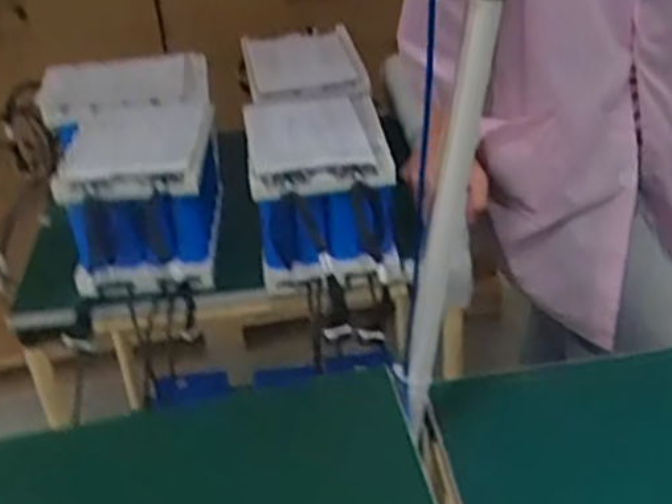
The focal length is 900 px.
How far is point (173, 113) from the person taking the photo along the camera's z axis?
3.912 feet

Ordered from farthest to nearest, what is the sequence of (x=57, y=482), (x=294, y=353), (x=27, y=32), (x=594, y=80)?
(x=294, y=353)
(x=27, y=32)
(x=594, y=80)
(x=57, y=482)

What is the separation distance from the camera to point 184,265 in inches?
45.33

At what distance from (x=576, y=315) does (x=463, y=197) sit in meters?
0.213

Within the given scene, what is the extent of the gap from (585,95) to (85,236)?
24.04 inches

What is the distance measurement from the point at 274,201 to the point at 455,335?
325 mm

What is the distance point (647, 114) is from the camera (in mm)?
1083

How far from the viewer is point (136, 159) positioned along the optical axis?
108.3 centimetres

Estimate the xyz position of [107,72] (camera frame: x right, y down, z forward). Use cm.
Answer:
(-32.6, -25.7, 129.6)

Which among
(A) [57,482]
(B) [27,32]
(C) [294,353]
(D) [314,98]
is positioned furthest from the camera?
(C) [294,353]

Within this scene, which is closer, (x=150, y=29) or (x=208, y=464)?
(x=208, y=464)

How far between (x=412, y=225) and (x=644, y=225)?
309 millimetres

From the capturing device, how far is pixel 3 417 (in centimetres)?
207.1

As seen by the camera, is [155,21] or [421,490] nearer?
[421,490]

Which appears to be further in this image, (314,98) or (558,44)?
(314,98)

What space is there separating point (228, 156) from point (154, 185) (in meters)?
0.253

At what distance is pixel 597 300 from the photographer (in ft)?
3.624

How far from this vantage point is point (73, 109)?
121.4 centimetres

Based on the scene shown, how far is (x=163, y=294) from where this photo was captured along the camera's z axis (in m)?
1.130

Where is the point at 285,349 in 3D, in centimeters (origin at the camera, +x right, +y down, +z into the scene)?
(-11.4, 21.9, 201.2)

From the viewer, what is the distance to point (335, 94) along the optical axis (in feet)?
3.938

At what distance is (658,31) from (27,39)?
3.545 feet

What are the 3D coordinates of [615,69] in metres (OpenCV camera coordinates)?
(0.324, -0.211, 1.027)
